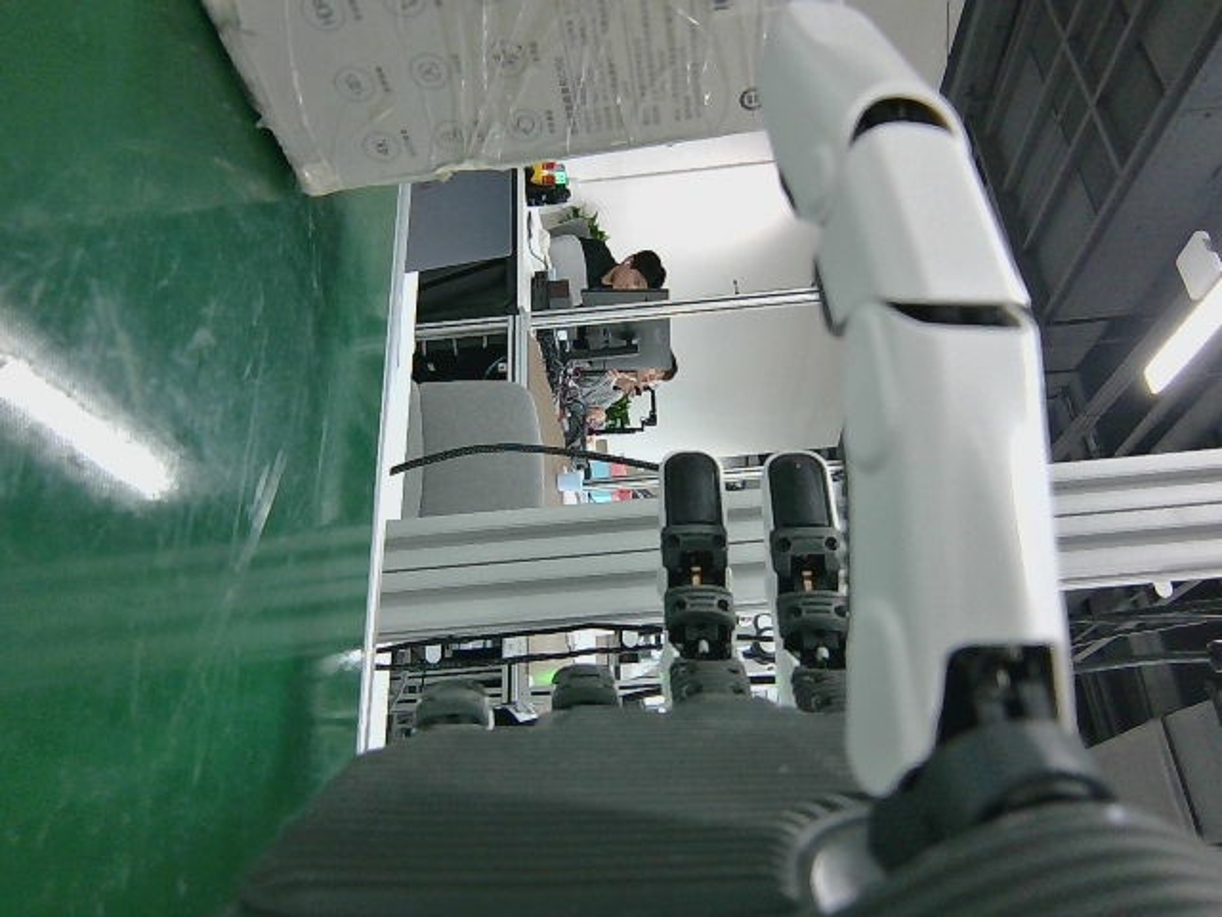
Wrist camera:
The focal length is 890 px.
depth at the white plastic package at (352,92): 23.8 centimeters
